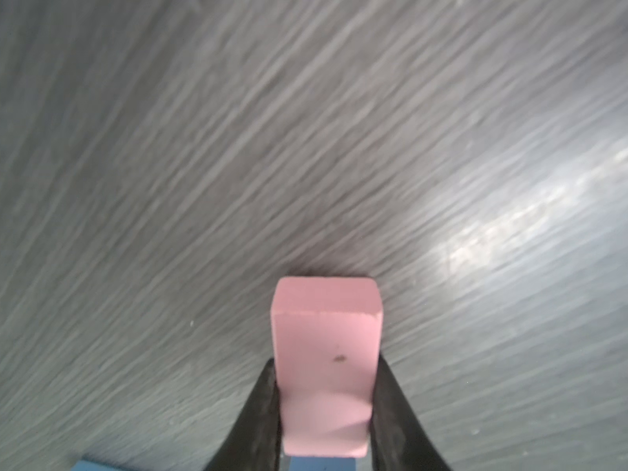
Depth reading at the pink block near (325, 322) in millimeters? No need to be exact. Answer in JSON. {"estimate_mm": 70}
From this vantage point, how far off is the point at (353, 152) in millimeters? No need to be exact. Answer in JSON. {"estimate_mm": 64}
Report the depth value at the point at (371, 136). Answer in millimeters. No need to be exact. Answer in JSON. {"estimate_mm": 62}
